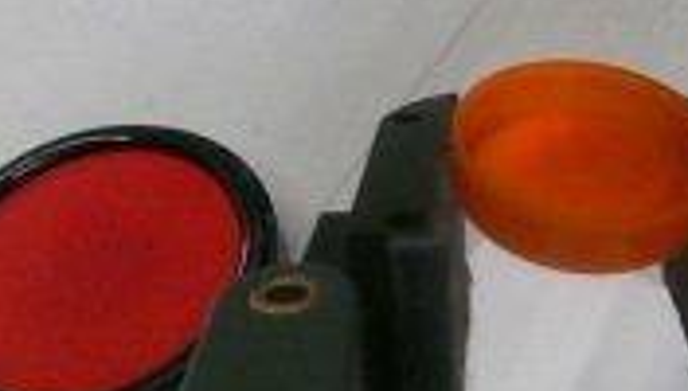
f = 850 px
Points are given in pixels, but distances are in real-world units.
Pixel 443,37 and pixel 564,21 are 3.1 centimeters apart.
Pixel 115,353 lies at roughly 16.2 centimeters from the camera.
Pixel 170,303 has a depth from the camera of 16.6 centimeters.
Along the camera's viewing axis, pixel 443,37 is 21.2 centimeters out.
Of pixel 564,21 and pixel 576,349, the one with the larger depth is pixel 564,21.
